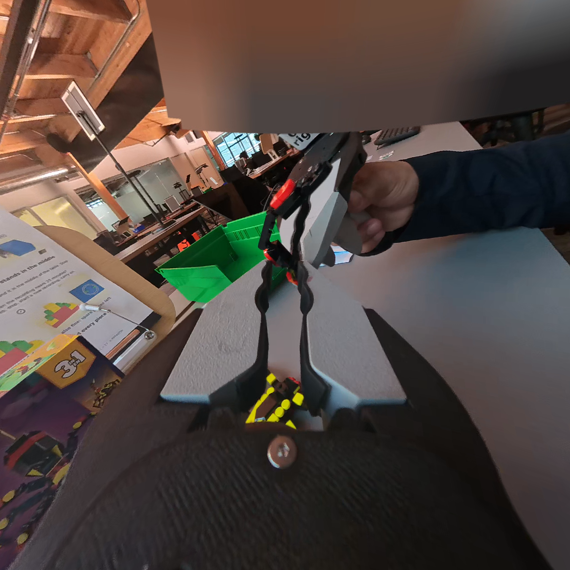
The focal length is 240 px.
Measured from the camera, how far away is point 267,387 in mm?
239

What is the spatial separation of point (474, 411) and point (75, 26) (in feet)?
18.741

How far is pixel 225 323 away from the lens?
0.088 meters

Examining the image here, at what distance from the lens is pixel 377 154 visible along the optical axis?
845mm

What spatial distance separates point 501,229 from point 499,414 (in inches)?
9.49

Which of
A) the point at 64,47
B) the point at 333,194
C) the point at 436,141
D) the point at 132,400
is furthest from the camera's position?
the point at 64,47

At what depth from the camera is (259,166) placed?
12.107 feet

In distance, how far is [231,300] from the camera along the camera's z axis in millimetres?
98

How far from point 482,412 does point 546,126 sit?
3241 millimetres

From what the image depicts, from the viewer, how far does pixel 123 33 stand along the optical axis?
3504mm

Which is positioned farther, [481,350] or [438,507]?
[481,350]

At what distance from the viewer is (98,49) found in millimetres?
3790

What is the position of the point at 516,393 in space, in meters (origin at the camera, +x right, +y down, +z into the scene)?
(0.153, 0.072, 0.158)

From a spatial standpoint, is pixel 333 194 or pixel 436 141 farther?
pixel 436 141

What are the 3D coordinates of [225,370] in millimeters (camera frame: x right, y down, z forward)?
(-18, 25, 71)

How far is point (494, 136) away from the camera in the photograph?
1819 millimetres

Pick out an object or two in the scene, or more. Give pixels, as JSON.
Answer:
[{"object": "green plastic bin", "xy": [215, 265]}]

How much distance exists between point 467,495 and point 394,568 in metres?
0.020
